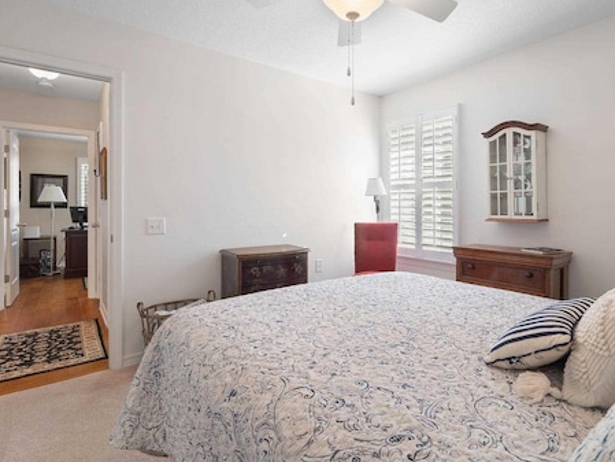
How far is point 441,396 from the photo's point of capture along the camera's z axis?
0.90m

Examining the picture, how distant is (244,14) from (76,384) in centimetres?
282

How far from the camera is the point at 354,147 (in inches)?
168

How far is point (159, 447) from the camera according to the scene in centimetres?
169

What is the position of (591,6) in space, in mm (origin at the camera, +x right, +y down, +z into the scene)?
(1951, -1545, 2241)

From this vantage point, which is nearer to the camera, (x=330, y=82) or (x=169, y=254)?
(x=169, y=254)

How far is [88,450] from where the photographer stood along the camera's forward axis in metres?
2.10

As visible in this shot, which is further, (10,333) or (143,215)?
(10,333)

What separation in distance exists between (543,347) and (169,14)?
3.02 m

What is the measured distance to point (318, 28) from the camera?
2762 millimetres

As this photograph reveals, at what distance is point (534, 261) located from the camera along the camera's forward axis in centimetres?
259

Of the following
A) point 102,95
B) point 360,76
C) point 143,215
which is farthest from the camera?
point 102,95

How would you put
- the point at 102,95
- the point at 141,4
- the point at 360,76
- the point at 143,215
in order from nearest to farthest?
the point at 141,4
the point at 143,215
the point at 360,76
the point at 102,95

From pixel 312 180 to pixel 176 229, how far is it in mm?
1446

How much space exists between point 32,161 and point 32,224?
3.76 ft

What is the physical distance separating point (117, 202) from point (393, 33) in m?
2.49

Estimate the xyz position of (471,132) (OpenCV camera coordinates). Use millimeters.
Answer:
(1627, -973, 3427)

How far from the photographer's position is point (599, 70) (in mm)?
2459

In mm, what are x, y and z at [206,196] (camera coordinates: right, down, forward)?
(-858, -313, 3379)

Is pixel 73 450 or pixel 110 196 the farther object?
pixel 110 196

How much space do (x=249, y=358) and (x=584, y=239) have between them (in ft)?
9.02

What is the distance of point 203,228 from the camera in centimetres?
339

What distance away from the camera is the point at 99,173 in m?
4.39
